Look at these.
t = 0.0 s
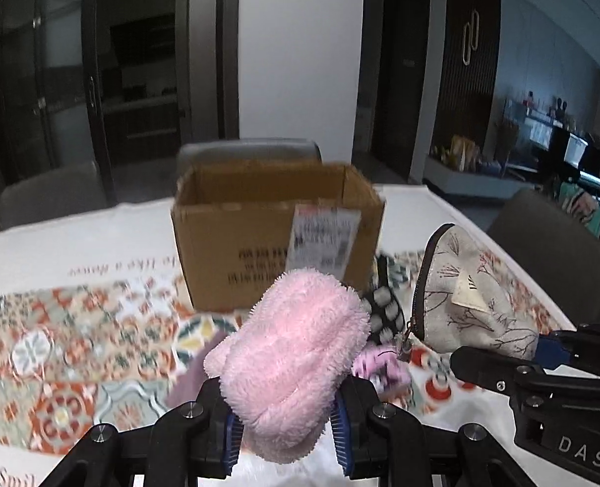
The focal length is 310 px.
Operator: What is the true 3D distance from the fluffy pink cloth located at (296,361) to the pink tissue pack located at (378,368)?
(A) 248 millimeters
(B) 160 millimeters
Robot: A
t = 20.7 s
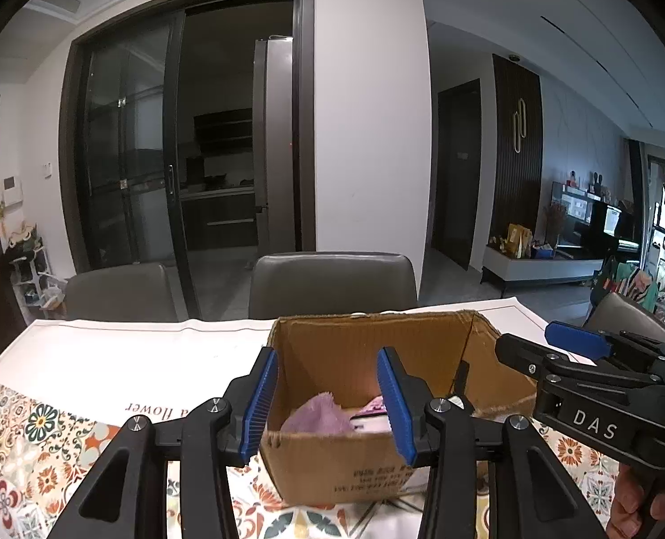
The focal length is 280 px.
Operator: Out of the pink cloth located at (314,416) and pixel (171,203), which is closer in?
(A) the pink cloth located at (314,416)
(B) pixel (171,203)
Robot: A
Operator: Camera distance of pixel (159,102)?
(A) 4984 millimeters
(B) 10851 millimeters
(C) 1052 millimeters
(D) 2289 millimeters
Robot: C
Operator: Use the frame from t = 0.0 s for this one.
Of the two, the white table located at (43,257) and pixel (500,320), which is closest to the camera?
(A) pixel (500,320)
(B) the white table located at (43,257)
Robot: A
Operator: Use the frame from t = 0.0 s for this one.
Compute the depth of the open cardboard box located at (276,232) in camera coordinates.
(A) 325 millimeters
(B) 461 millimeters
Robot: A
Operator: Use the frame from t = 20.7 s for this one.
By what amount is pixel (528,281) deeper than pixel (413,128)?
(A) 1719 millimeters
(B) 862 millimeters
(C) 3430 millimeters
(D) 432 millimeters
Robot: B
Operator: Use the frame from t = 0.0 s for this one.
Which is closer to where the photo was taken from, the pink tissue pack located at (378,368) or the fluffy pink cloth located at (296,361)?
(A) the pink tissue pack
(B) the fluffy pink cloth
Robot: B
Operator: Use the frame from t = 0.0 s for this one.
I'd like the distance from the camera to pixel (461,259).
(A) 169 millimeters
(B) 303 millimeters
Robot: A
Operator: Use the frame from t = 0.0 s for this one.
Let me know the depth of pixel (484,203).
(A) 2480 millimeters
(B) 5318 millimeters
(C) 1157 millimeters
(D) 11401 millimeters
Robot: A
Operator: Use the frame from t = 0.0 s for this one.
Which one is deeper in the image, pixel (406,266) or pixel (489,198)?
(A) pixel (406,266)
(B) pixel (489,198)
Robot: B
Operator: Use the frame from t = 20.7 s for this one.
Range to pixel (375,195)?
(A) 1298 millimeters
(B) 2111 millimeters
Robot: A
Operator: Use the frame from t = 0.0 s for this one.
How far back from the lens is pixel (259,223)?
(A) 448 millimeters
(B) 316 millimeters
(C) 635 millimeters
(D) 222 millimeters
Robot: B
